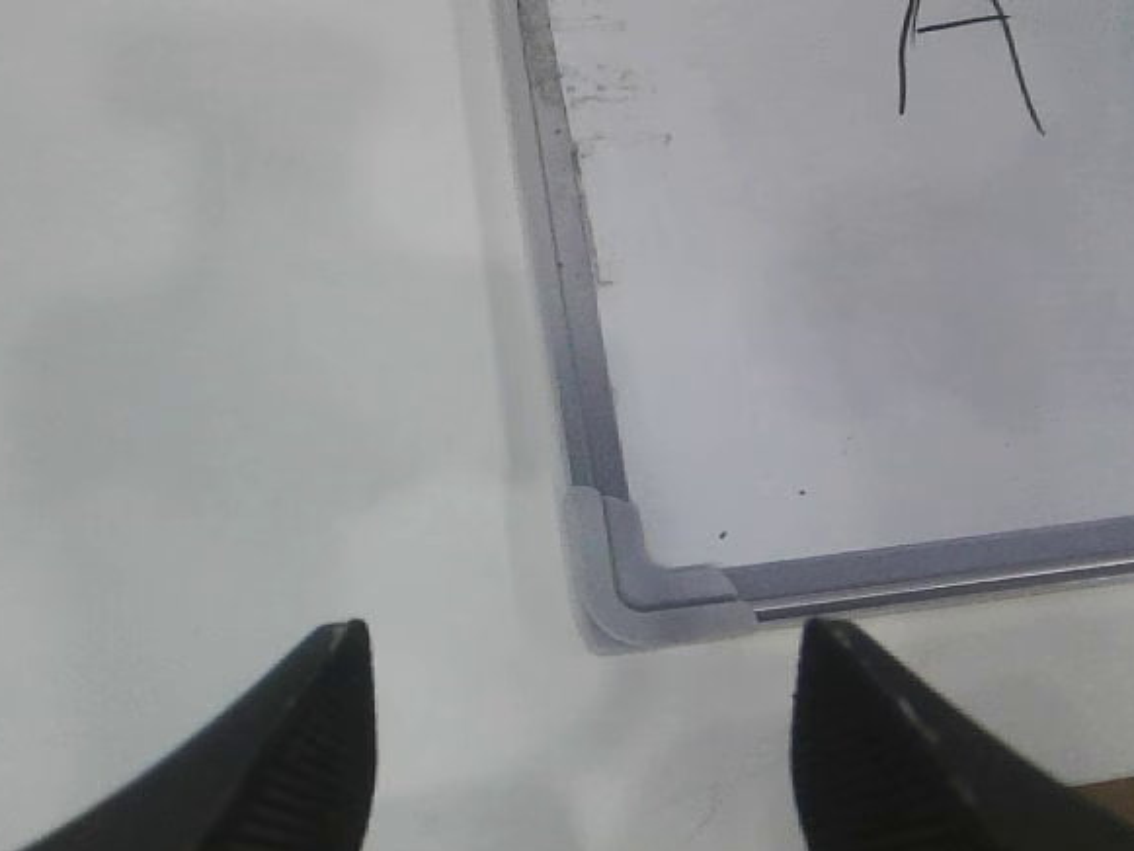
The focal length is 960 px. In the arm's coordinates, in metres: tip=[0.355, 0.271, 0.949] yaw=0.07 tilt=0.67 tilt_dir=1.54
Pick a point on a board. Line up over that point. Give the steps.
Board: at (668, 592)
Spot straight below the gripper: (532, 715)
Error right in the picture ≈ 0.037 m
Error up in the picture ≈ 0.033 m
Picture right, in the arm's axes = (cos(yaw), sin(yaw)) = (cos(0.07), sin(0.07)) = (0.998, 0.070)
Picture up, in the arm's axes = (-sin(yaw), cos(yaw)) = (-0.070, 0.998)
Move = error right * picture right + error up * picture up = 0.037 * (0.998, 0.070) + 0.033 * (-0.070, 0.998) = (0.035, 0.036) m
New position = tip + move = (0.355, 0.271) + (0.035, 0.036) = (0.390, 0.307) m
Length of the move = sqrt(0.035^2 + 0.036^2) = 0.050 m
Lined up to begin with (within 0.02 m)? 0.050 >= 0.02, so no
